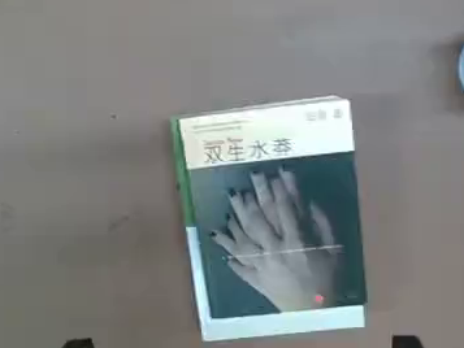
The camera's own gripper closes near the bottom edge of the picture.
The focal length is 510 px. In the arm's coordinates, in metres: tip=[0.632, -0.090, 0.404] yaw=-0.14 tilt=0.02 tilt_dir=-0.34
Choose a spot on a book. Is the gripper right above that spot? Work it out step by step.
Book: pixel (264, 170)
Where the gripper would land: (260, 176)
Error right in the picture: about 0.004 m
Error up in the picture: about 0.007 m
Picture right, in the arm's axes = (cos(yaw), sin(yaw)) = (cos(-0.14), sin(-0.14)) = (0.990, -0.140)
Picture up, in the arm's axes = (-sin(yaw), cos(yaw)) = (0.140, 0.990)
Move = error right * picture right + error up * picture up = 0.004 * (0.990, -0.140) + 0.007 * (0.140, 0.990) = (0.005, 0.006) m
New position = tip + move = (0.632, -0.090) + (0.005, 0.006) = (0.637, -0.084) m
Distance to move = sqrt(0.005^2 + 0.006^2) = 0.008 m
Lined up (within 0.02 m)? 0.008 < 0.02, so yes
